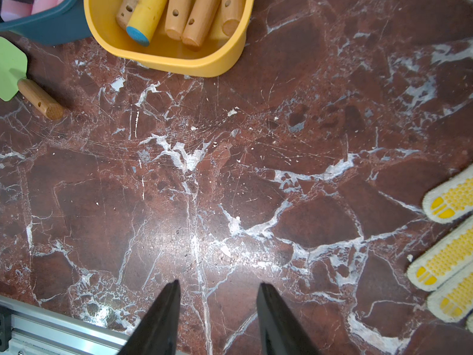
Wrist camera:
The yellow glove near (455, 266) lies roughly 26.4 centimetres from the fingertips.
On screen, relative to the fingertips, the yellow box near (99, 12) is higher.
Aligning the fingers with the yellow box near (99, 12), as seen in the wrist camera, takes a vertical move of 13.5 centimetres up.
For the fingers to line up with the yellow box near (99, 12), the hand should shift 12.3 centimetres to the left.
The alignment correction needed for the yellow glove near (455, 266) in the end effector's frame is 23.8 centimetres to the right and 7.9 centimetres down.
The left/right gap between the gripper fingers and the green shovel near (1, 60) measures 32.5 centimetres to the left.
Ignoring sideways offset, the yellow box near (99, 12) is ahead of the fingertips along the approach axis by 19.0 centimetres.
